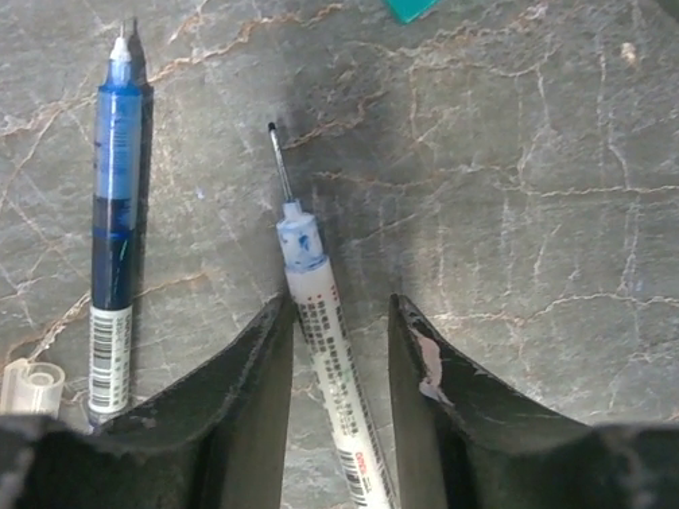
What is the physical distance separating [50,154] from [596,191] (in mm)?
132

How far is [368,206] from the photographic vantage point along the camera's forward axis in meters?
0.143

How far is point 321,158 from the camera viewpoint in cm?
13.8

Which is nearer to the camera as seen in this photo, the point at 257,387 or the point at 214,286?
the point at 257,387

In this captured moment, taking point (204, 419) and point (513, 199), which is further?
point (513, 199)

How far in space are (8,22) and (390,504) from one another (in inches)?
6.20

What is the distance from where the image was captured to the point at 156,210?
0.141 m

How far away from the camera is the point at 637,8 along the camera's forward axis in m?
0.128

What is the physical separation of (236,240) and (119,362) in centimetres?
4.3

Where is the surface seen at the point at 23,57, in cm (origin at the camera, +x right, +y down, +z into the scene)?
(-7.0, -4.4, 12.7)

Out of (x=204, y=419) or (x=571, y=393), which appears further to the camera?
(x=571, y=393)

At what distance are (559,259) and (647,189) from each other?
2.7 cm

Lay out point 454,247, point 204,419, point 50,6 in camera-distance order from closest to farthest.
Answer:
1. point 204,419
2. point 50,6
3. point 454,247

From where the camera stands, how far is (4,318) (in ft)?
0.492

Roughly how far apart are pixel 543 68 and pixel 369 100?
41 millimetres

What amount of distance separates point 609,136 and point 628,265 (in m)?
0.035

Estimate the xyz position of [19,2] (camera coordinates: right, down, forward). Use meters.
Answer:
(-0.069, -0.054, 0.123)

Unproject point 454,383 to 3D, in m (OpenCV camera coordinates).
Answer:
(0.018, 0.020, 0.090)

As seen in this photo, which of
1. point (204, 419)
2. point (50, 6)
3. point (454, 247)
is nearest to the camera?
point (204, 419)

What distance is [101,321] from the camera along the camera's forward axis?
0.462ft

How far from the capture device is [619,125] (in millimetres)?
138

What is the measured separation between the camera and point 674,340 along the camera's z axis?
15.9cm

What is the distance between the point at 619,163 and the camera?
14.1cm
